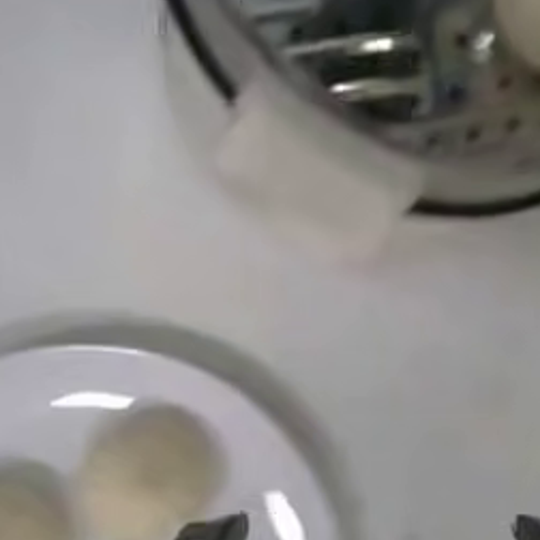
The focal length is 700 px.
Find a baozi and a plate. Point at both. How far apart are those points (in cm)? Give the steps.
Baozi: pixel (151, 470), depth ≈ 42.7 cm
Plate: pixel (290, 470), depth ≈ 43.8 cm
Offset across the image ≈ 8.4 cm
Depth offset = 43.8 - 42.7 = 1.1 cm
Distance = sqrt(offset across the image^2 + depth offset^2) = sqrt(8.4^2 + 1.1^2) = 8.5 cm
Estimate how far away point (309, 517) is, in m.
0.44
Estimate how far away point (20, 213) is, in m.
0.43
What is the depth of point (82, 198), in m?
0.44
